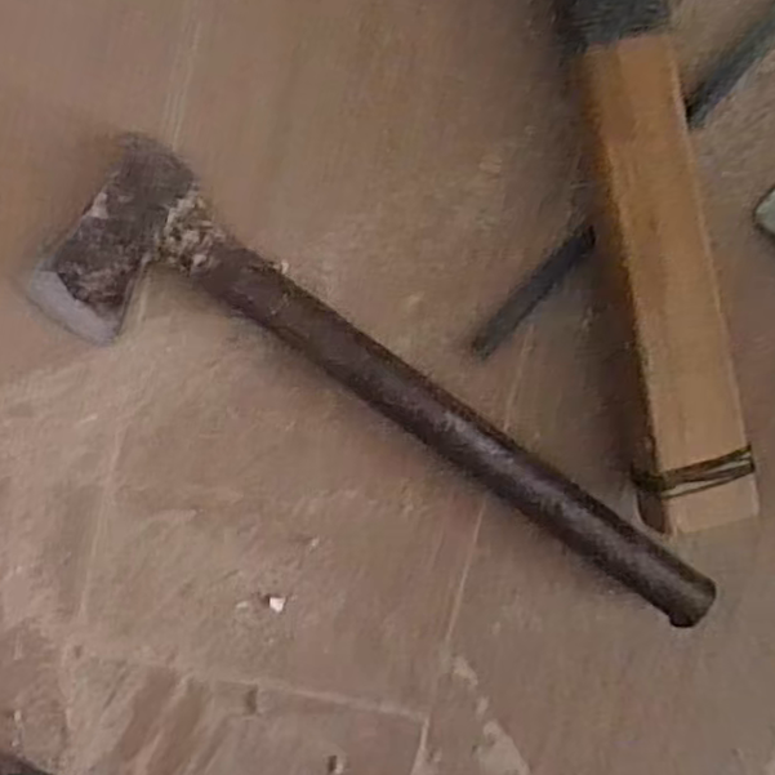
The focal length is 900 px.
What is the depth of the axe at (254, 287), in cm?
33.8
